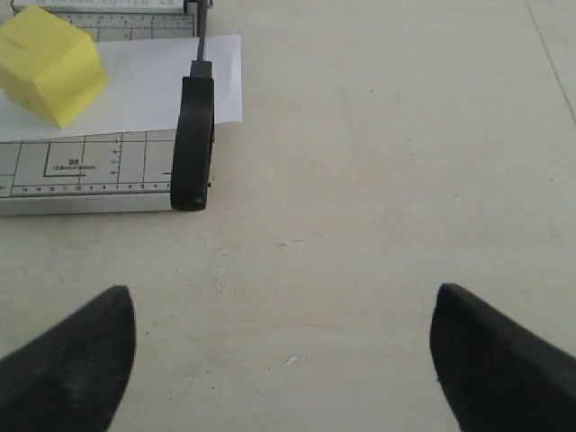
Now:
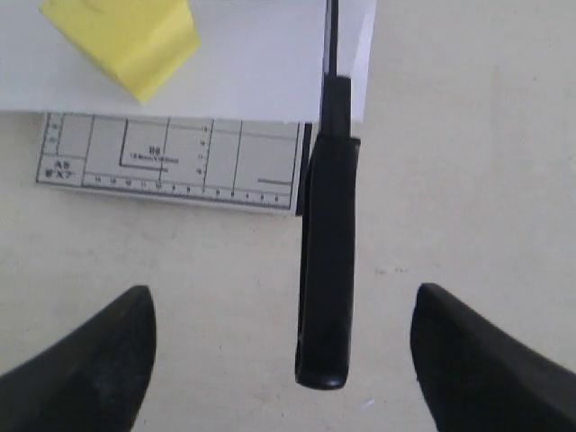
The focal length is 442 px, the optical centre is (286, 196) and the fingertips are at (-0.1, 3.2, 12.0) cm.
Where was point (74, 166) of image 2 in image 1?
[4, 181]
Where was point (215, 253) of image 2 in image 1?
[134, 250]
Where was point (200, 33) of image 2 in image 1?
[107, 73]
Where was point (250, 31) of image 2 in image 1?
[147, 71]
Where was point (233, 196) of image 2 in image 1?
[143, 188]
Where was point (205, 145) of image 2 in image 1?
[117, 152]
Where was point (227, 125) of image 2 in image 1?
[134, 136]
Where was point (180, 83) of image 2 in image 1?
[93, 111]
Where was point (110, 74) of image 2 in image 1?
[33, 100]
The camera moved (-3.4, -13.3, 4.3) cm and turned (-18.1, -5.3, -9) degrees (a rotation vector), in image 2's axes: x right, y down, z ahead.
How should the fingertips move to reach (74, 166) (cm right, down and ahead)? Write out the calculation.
In image 1: (4, 181)
Lens distortion: small
With the camera's turn undone = (4, 181) rotated by (18.1, 5.3, 9) degrees = (56, -3)
Shift in y = -3 - 166 = -169 px
Pixels from centre = -3 - 196 = -199 px
Depth = (focal length * move down - pixels from centre * move ahead) / shift = (442 * (-13.3) - (-199) * 4.3) / (-169) = (-5878.6 - (-855.7)) / (-169) = -5022.9 / (-169) = 29.7 cm
Right of the camera = (x - centre x) * depth / focal length = (74 - 286) * 29.7 / 442 = -14.2 cm
Down from the camera = (y - centre y) * depth / focal length = (166 - 196) * 29.7 / 442 = -2.0 cm
From the fingertips = (right, down, depth) - fingertips = (-14.2, -2.0, 29.7) - (-0.1, 3.2, 12.0) = (-14.1, -5.2, 17.7) cm
Between the fingers? no
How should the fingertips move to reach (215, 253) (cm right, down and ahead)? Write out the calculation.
In image 1: (134, 250)
Lens distortion: small
With the camera's turn undone = (134, 250) rotated by (18.1, 5.3, 9) degrees = (181, 89)
Shift in y = 89 - 253 = -164 px
Pixels from centre = 89 - 196 = -107 px
Depth = (focal length * move down - pixels from centre * move ahead) / shift = (442 * (-13.3) - (-107) * 4.3) / (-164) = (-5878.6 - (-460.1)) / (-164) = -5418.5 / (-164) = 33.0 cm
Right of the camera = (x - centre x) * depth / focal length = (215 - 286) * 33.0 / 442 = -5.3 cm
Down from the camera = (y - centre y) * depth / focal length = (253 - 196) * 33.0 / 442 = 4.3 cm
From the fingertips = (right, down, depth) - fingertips = (-5.3, 4.3, 33.0) - (-0.1, 3.2, 12.0) = (-5.2, 1.1, 21.0) cm
Between the fingers? no
